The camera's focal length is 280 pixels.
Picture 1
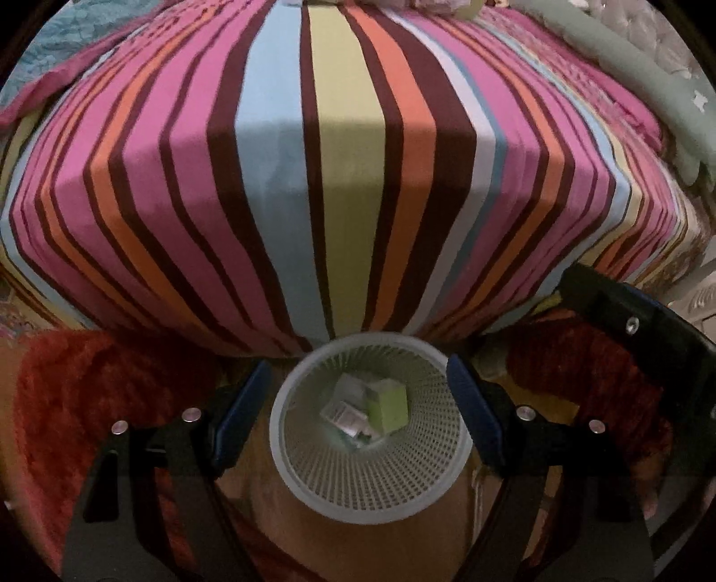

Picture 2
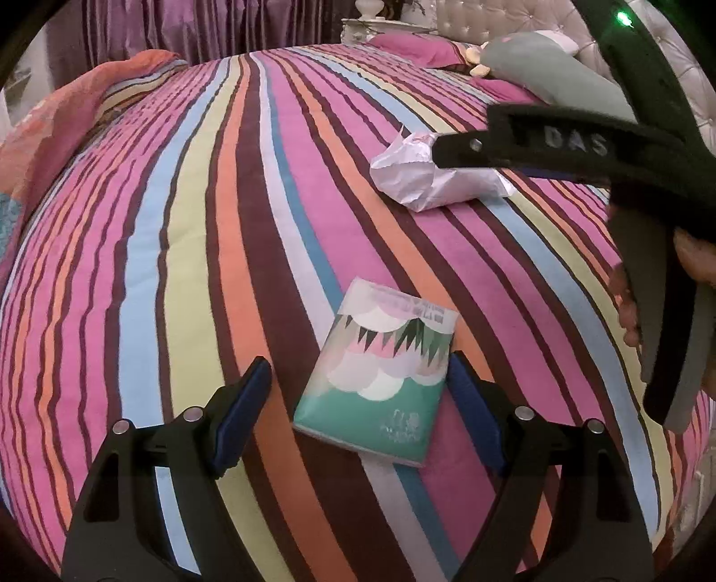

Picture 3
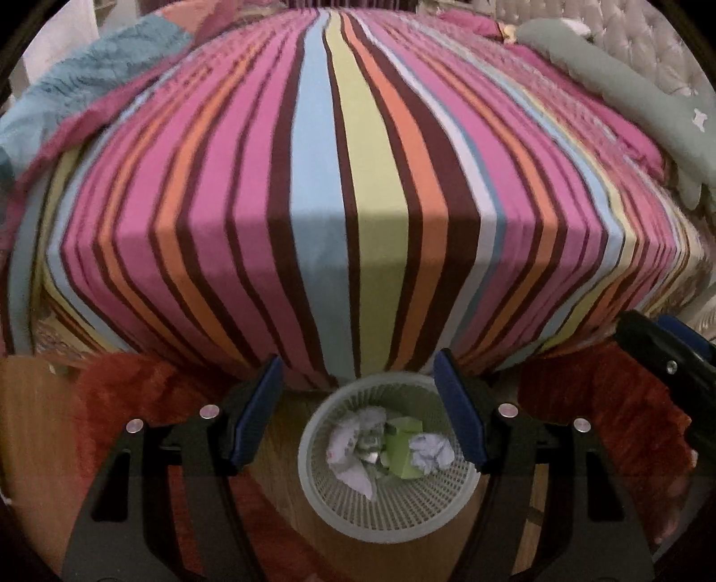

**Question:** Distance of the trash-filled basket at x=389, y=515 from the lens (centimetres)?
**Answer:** 31 centimetres.

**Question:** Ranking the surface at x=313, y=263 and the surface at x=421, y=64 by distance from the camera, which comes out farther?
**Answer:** The surface at x=421, y=64.

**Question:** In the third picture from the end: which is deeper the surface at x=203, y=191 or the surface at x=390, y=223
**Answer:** The surface at x=390, y=223.

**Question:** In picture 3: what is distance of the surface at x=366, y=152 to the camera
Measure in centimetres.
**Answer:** 17 centimetres.

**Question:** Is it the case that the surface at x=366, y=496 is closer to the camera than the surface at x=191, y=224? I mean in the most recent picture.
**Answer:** No.

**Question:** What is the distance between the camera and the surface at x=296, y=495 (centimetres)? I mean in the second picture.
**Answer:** 9 centimetres.

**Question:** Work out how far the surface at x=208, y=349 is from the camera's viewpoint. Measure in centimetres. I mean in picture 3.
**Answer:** 24 centimetres.

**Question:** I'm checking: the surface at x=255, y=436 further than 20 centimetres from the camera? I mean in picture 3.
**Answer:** No.

